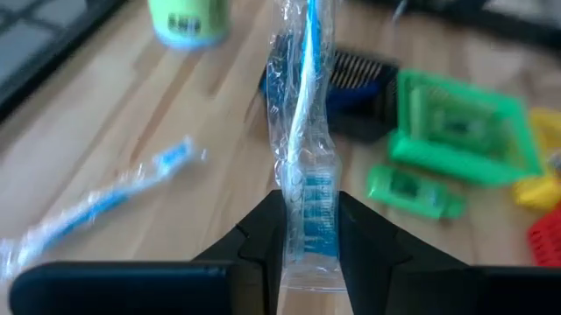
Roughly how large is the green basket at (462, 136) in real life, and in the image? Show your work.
Actual size ≈ 15.4 cm
Opposite edges: (398, 112), (536, 151)
Apparent size = √((536 − 398)² + (151 − 112)²) = 143 px
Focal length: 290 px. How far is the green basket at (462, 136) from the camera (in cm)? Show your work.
Depth = focal length × actual size / apparent size = 290 × 15.4 / 143 = 31.2 cm
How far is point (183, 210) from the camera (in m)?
0.275
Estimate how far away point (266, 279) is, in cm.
6.5
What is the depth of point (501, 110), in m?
0.354
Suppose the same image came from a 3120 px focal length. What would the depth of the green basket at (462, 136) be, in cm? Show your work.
Depth = focal length × actual size / apparent size = 3120 × 15.4 / 143 = 336.0 cm
